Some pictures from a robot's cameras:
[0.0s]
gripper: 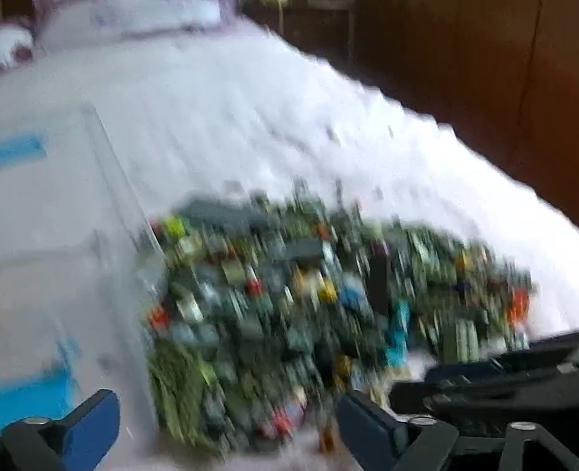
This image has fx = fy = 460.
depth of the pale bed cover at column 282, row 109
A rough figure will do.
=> 0.8 m, roughly.
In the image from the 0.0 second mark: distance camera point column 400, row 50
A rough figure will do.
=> That's 1.9 m.
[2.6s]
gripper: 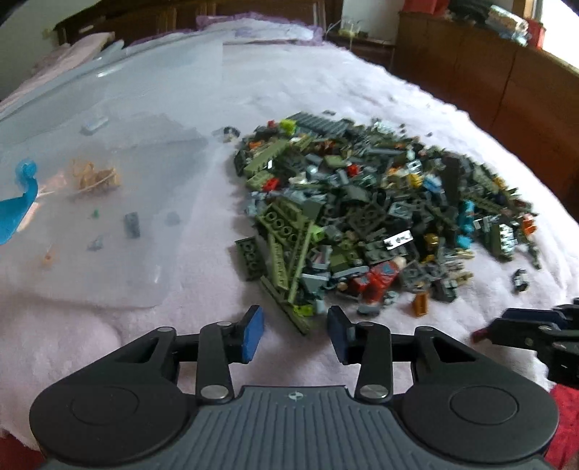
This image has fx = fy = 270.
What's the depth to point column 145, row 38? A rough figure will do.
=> It's roughly 1.1 m from the lens.
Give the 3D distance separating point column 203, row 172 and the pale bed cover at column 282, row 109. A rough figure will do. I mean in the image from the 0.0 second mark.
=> My estimate is 0.3 m.
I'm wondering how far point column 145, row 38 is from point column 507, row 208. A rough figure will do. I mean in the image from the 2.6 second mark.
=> 2.0 m
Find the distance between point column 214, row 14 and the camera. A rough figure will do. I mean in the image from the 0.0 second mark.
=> I'd estimate 1.6 m.
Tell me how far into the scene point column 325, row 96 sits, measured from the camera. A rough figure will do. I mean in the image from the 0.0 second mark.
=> Close to 0.9 m.
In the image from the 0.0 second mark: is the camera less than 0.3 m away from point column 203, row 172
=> No.
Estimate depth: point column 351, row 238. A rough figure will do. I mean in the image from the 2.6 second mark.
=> Roughly 0.2 m.
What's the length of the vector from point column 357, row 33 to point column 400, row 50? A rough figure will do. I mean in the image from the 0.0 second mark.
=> Somewhere around 0.3 m.
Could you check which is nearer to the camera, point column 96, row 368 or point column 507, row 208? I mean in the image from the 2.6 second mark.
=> Point column 96, row 368, it seems.
